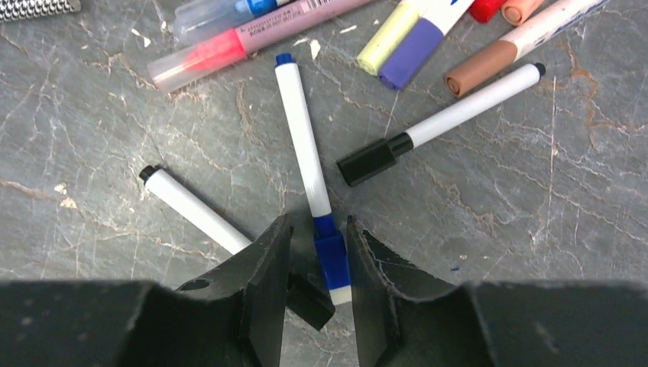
the surface at (542, 240) depth from viewpoint = 6.6 inches
the surface at (208, 78) z-depth = 5.7 inches
lens-to-surface at (333, 200) distance = 6.1 inches
viewer distance to the surface at (425, 248) = 6.4 inches
distance the surface at (205, 91) to the surface at (425, 248) = 4.9 inches
the surface at (205, 91) z distance from camera = 5.7 inches
